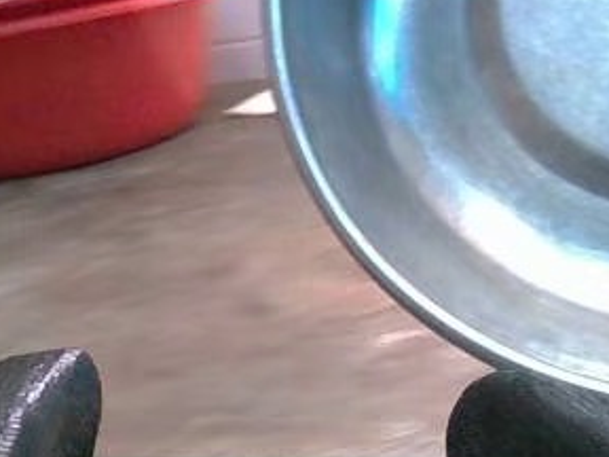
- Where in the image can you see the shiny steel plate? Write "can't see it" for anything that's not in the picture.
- column 593, row 79
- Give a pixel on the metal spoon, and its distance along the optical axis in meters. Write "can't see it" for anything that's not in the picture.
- can't see it
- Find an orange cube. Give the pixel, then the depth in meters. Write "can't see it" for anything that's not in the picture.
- can't see it
